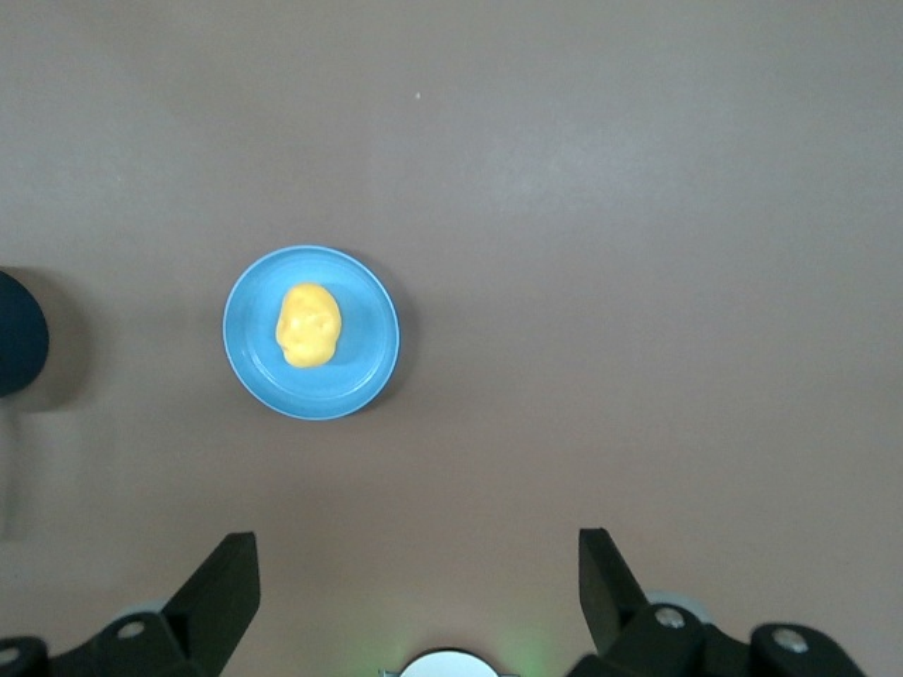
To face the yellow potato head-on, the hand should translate 0.14 m left and 0.03 m up.
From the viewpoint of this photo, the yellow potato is 0.57 m away.
